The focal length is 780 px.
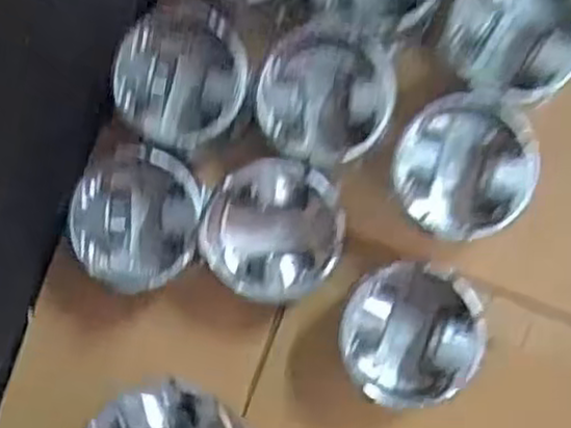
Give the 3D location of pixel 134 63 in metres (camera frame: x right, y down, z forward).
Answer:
(-0.114, -0.114, 0.588)

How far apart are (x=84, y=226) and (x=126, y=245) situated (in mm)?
46

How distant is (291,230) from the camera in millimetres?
615

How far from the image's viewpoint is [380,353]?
59.6 cm

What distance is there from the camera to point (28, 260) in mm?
643

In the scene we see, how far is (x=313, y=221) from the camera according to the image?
0.613 m

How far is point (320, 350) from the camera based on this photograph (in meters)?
0.633

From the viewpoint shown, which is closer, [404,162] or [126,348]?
[404,162]

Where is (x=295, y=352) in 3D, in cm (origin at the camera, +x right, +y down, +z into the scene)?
(0.8, 11.3, 63.3)

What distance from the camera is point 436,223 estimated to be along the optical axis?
60.3 centimetres

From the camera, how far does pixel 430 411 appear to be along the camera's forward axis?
2.070ft

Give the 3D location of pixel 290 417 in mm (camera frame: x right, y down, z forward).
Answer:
(4, 166, 633)

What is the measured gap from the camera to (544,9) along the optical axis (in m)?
0.603

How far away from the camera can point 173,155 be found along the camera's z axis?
0.572 m

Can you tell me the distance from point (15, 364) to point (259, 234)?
0.782ft

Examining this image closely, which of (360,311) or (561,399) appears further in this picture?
(561,399)

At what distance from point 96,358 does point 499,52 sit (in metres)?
0.409

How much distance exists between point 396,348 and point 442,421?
0.084 meters

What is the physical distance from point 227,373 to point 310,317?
0.271 feet

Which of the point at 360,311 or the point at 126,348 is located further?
the point at 126,348

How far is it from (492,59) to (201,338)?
1.058 ft
